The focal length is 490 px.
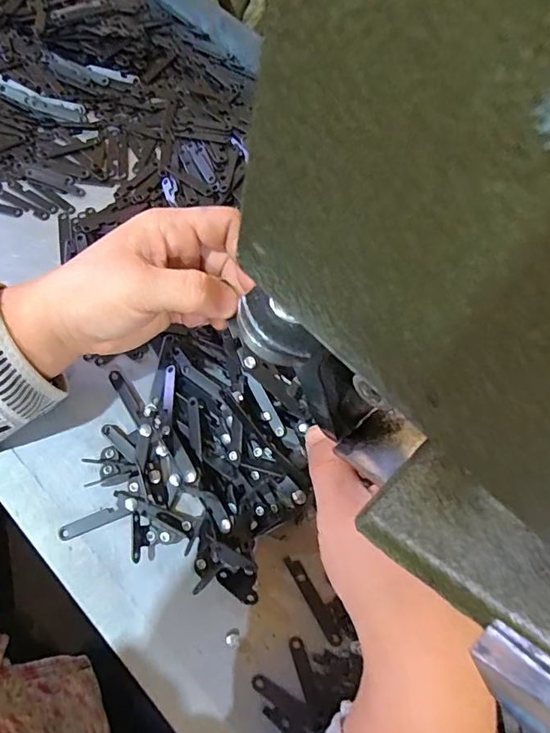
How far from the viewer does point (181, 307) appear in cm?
23.5

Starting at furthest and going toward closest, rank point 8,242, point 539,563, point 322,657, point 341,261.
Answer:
point 8,242
point 322,657
point 539,563
point 341,261

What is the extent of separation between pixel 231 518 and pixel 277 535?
4.0 centimetres

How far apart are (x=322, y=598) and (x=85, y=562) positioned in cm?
14.5

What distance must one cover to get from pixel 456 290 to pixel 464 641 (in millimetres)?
171

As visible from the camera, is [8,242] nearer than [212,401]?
No

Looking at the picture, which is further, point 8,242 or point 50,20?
point 50,20

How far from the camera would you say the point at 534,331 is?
0.062 m

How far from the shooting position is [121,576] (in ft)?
0.935

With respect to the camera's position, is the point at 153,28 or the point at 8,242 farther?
the point at 153,28

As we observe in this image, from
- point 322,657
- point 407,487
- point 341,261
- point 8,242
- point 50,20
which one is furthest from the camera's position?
point 50,20

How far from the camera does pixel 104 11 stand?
0.427 m

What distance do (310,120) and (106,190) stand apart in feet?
1.231

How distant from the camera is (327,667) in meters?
0.287

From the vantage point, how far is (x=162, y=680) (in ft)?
0.890

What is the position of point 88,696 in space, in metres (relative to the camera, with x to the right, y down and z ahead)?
(-0.148, 0.258, 0.364)

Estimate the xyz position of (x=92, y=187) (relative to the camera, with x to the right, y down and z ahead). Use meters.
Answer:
(-0.154, -0.150, 0.386)

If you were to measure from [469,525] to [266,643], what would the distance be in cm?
19.8

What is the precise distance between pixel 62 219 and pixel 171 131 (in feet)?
0.413

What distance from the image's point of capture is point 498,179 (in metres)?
0.051

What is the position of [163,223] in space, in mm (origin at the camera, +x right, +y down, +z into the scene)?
(-60, -75, 248)

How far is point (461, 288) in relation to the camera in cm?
6.4

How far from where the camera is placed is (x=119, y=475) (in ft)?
0.993
